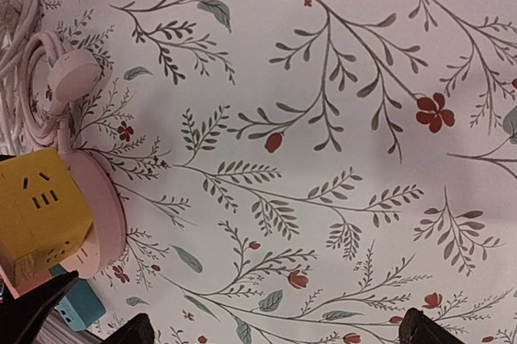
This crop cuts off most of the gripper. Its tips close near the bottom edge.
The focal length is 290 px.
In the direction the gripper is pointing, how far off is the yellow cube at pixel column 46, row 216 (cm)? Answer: Estimated 4.4 cm.
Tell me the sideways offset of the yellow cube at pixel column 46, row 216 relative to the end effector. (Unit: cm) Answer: Something like 12.6 cm left.
